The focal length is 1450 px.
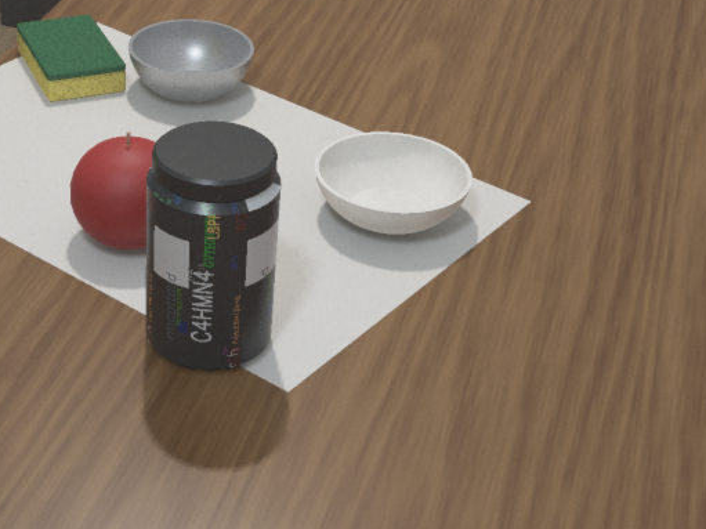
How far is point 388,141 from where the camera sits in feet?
3.530

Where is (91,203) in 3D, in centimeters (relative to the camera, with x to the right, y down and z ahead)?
(-17.1, -4.0, 94.4)

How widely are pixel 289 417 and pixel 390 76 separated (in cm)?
45.5

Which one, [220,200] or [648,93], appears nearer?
[220,200]

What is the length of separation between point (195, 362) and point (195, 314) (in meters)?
0.036

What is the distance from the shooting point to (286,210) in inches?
41.07

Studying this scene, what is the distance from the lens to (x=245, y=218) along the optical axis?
0.823 meters

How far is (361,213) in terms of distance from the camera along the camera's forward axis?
992mm

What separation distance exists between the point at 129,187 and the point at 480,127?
343 mm

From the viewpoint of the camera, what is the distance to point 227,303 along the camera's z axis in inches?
33.53

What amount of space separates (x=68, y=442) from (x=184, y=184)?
0.162 meters

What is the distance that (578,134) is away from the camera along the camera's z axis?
1173 millimetres

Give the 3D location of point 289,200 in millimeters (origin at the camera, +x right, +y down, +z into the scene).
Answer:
(-46, -46, 1054)

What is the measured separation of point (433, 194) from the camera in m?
1.062

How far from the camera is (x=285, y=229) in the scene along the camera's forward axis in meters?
1.022

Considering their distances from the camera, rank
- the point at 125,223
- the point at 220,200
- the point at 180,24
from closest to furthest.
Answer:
the point at 220,200 < the point at 125,223 < the point at 180,24
